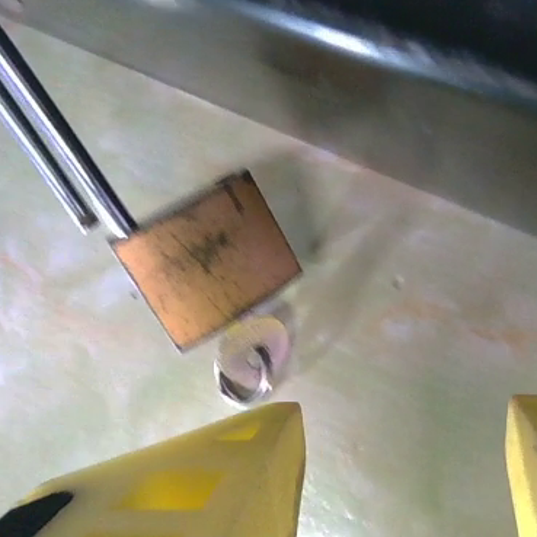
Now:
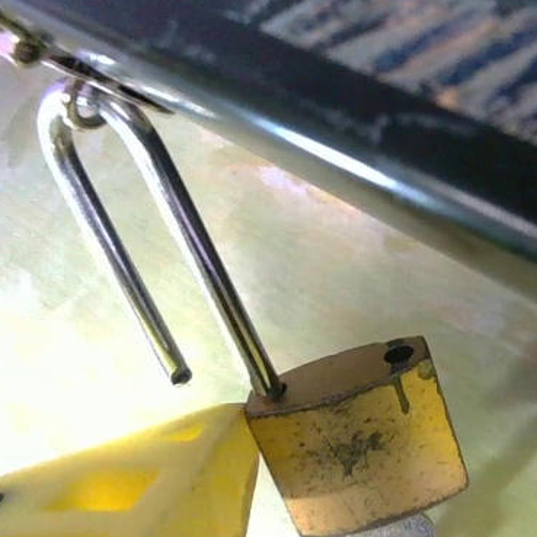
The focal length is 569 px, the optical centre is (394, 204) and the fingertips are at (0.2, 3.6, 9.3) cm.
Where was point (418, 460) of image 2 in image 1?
[259, 251]
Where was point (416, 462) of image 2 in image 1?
[258, 252]
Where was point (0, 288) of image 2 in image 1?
out of view
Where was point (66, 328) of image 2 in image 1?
out of view
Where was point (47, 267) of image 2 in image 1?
out of view
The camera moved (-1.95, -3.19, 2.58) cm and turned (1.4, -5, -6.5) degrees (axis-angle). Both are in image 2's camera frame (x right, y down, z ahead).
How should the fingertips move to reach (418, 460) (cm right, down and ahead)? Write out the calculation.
Match in image 1: (259, 251)
Lens distortion: small
Corrected for the turn = (259, 251) rotated by (-1.4, 5, 6.5) degrees = (305, 252)
Disparity in y = 252 - 460 = -208 px
Pixels from centre = 252 - 204 = 48 px
Depth = (focal length * move down - pixels from centre * move ahead) / disparity = (569 * (-3.19) - 48 * 2.58) / (-208) = (-1815.11 - 123.84) / (-208) = -1938.95 / (-208) = 9.3 cm
Right of the camera = (x - centre x) * depth / focal length = (418 - 394) * 9.3 / 569 = 0.4 cm
Down from the camera = (y - centre y) * depth / focal length = (460 - 204) * 9.3 / 569 = 4.2 cm
Offset = (right, down, depth) - fingertips = (0.4, 4.2, 9.3) - (0.2, 3.6, 9.3) = (0.2, 0.6, 0.0) cm
Is that point where the fingertips would close? yes
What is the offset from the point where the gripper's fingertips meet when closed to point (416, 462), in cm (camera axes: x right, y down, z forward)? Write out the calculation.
Match in image 1: (258, 252)
Lens distortion: small
Corrected for the turn = (258, 252) rotated by (-1.4, 5, 6.5) degrees = (304, 252)
Disparity in y = 252 - 462 = -210 px
Pixels from centre = 252 - 204 = 48 px
Depth = (focal length * move down - pixels from centre * move ahead) / disparity = (569 * (-3.19) - 48 * 2.58) / (-210) = (-1815.11 - 123.84) / (-210) = -1938.95 / (-210) = 9.2 cm
Right of the camera = (x - centre x) * depth / focal length = (416 - 394) * 9.2 / 569 = 0.4 cm
Down from the camera = (y - centre y) * depth / focal length = (462 - 204) * 9.2 / 569 = 4.2 cm
Offset = (right, down, depth) - fingertips = (0.4, 4.2, 9.2) - (0.2, 3.6, 9.3) = (0.2, 0.6, -0.1) cm
Is that point where the fingertips would close? yes
